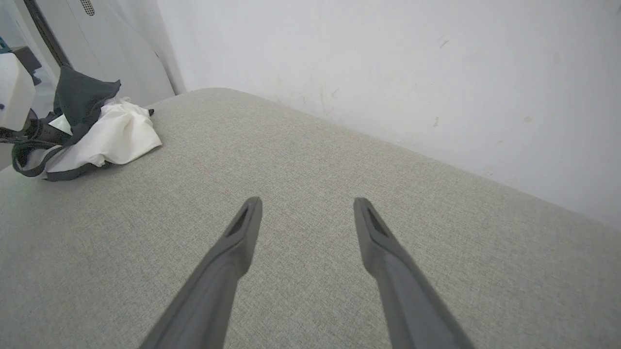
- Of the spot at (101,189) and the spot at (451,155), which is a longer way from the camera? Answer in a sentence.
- Of the spot at (101,189) and the spot at (451,155), the more remote from the camera is the spot at (451,155).
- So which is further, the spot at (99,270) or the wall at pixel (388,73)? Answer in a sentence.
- Of the spot at (99,270) and the wall at pixel (388,73), the one with the larger depth is the wall at pixel (388,73).
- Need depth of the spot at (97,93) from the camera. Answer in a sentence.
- The distance from the camera to the spot at (97,93) comes out to 0.333 m.
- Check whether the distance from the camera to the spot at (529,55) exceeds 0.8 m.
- No.
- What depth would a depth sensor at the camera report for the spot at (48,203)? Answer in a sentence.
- The spot at (48,203) lies at roughly 0.277 m from the camera.
